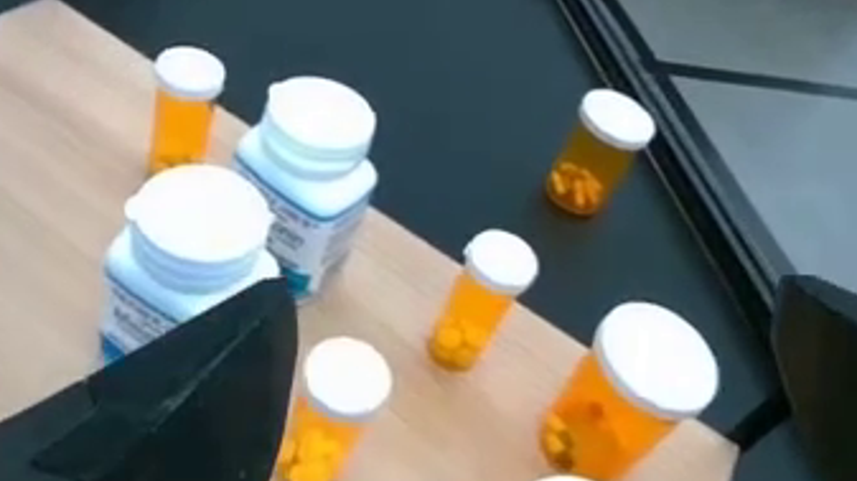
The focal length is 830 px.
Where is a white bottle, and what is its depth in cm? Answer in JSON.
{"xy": [301, 151], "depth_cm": 29.0}
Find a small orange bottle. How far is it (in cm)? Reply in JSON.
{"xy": [497, 260], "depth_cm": 30.6}
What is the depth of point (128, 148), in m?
0.368
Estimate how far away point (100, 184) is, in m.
0.348
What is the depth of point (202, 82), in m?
0.324
